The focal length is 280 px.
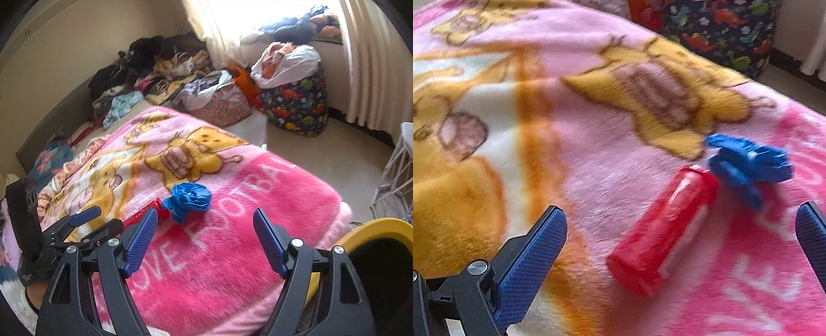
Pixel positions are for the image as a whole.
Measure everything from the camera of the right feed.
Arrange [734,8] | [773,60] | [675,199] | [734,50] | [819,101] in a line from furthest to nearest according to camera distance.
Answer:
[773,60] → [819,101] → [734,50] → [734,8] → [675,199]

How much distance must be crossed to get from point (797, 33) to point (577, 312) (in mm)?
1433

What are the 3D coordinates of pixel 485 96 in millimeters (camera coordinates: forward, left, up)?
(253, 137, 65)

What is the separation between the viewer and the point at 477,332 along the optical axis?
0.173ft

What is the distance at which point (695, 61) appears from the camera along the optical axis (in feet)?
1.024

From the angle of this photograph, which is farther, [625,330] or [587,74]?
[587,74]

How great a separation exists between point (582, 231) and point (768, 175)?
0.455 ft

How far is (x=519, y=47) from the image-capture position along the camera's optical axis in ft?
1.079

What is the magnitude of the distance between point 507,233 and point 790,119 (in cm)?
28.8

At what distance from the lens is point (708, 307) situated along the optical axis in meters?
0.153

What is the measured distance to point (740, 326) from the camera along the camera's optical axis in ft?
0.468

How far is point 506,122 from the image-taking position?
0.241 meters

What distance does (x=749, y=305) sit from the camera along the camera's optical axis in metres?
0.152

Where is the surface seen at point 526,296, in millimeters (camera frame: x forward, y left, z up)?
(85, 33, -44)

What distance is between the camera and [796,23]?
101.4 centimetres

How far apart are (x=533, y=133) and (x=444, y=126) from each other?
0.344 ft

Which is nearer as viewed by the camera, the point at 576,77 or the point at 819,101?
the point at 576,77

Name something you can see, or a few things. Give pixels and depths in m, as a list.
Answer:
- red tube-shaped wrapper (664, 231): 0.157 m
- pink cartoon blanket (494, 98): 0.252 m
